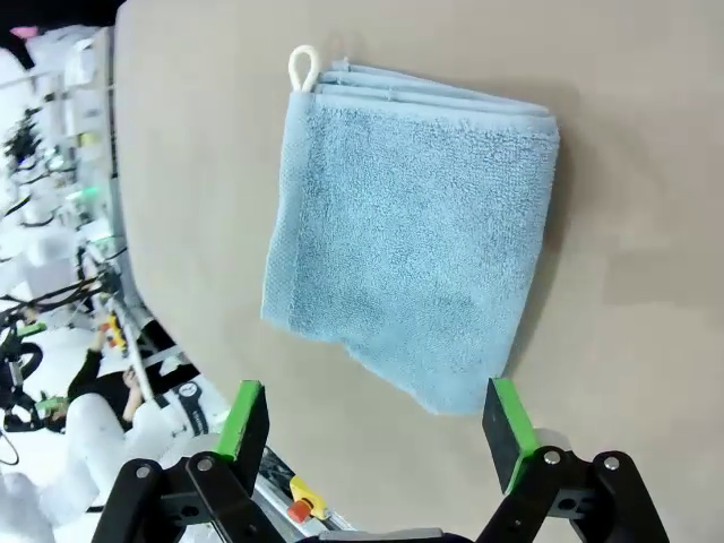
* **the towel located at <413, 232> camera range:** 21.2 cm
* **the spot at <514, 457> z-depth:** 9.8 cm
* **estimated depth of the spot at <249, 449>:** 10.7 cm
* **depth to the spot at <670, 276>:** 14.4 cm
